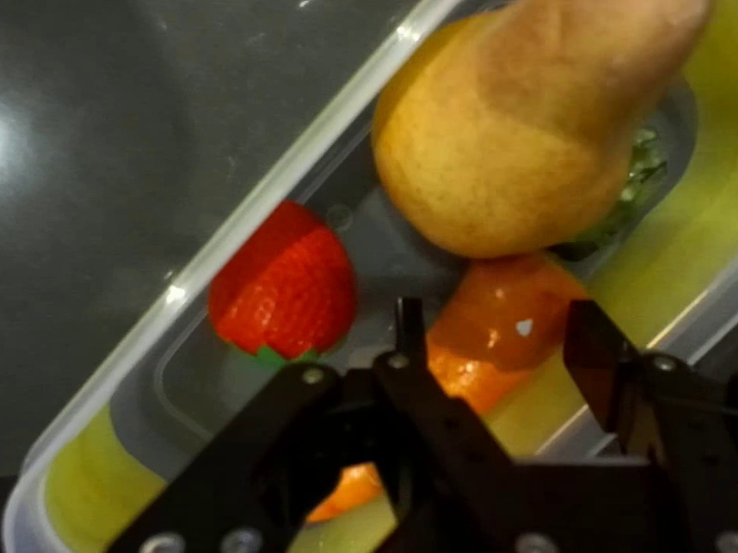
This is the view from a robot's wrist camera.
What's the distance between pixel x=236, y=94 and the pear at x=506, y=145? Around 9.3 cm.
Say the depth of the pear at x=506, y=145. Around 13.2 cm.
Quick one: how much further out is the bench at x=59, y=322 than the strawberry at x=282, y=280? Around 3.5 cm.
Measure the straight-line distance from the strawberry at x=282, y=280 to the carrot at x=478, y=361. Around 6.5 cm.
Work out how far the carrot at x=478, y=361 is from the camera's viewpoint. Around 17.4 cm.
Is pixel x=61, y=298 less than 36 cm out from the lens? Yes.
